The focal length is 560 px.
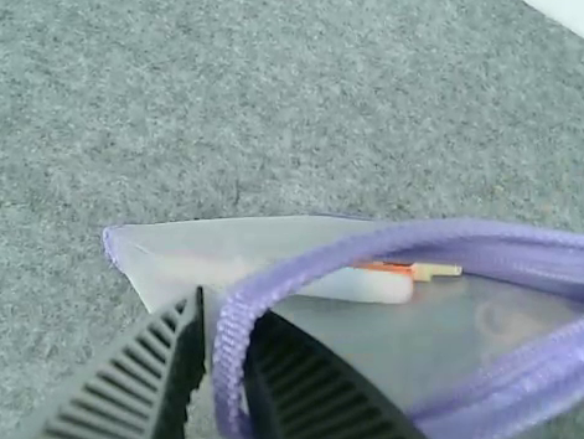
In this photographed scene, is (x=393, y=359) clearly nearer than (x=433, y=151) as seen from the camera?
Yes

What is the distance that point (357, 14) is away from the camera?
39.1 cm

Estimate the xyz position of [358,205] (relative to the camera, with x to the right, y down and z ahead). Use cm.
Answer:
(4.0, -0.9, 34.3)

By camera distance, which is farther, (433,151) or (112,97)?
(433,151)

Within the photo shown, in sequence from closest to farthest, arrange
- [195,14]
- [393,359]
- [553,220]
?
1. [393,359]
2. [195,14]
3. [553,220]

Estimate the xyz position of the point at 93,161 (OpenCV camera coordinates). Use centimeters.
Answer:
(-10.9, -3.2, 30.1)

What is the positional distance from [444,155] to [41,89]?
0.251 m

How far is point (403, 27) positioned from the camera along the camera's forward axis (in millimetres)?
399

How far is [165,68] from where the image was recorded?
1.092 feet

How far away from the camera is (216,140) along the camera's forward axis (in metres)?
0.328

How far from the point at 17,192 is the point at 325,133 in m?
0.182

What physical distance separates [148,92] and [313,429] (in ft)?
0.896

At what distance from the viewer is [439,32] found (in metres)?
0.407

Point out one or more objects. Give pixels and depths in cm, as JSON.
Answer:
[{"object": "pouch", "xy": [231, 249], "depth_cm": 30.9}]

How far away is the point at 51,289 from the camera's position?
10.78 inches

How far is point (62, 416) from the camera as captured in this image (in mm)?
88

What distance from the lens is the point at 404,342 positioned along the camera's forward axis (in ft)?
0.974

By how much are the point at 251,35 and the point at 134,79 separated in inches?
3.27
